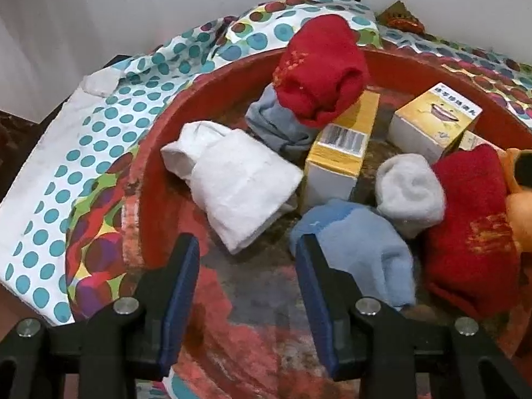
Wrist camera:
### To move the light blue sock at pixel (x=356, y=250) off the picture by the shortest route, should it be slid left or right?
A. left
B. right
B

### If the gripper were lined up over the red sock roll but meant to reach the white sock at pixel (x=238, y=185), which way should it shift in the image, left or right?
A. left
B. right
A

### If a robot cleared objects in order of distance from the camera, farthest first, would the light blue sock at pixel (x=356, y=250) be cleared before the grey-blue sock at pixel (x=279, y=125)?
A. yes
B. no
B

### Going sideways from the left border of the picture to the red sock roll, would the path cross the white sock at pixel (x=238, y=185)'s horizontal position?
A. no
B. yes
B

